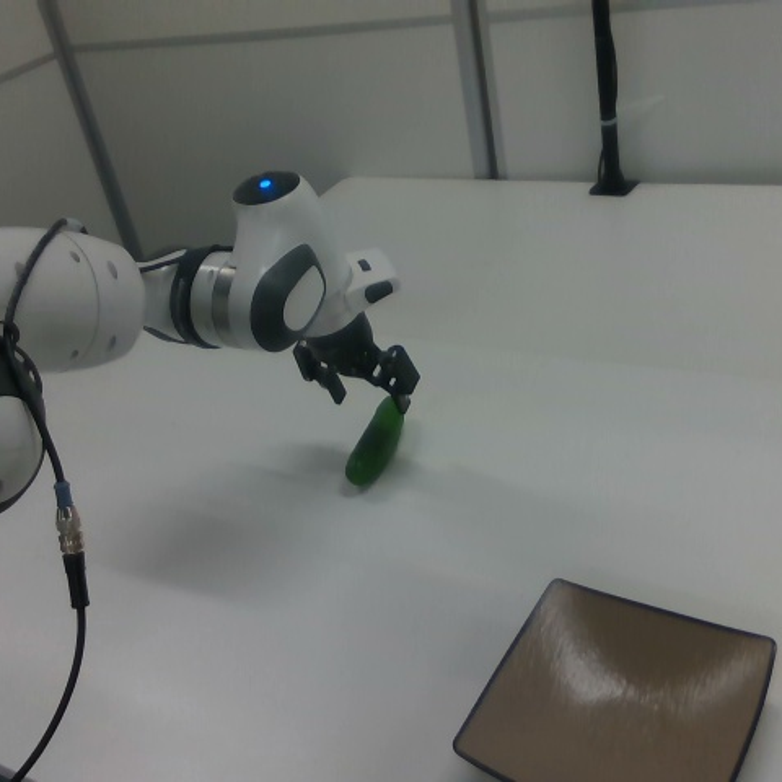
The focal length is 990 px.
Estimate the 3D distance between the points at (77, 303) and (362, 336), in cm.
43.7
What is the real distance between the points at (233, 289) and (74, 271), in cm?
23.4
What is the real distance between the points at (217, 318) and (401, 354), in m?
0.25
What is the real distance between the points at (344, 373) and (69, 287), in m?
0.50
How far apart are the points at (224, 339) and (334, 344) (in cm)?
15.9
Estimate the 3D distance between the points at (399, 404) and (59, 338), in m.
0.53
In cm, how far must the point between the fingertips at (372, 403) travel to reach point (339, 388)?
4.6
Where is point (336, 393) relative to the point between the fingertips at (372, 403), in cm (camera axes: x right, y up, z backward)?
-4.5, 1.2, -0.4
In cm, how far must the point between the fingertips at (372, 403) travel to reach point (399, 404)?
5.5
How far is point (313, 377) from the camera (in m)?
1.21
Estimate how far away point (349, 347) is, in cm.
110.5
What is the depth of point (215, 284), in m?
0.95
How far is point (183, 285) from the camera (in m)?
0.97
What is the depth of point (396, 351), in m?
1.13
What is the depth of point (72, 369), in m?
0.76
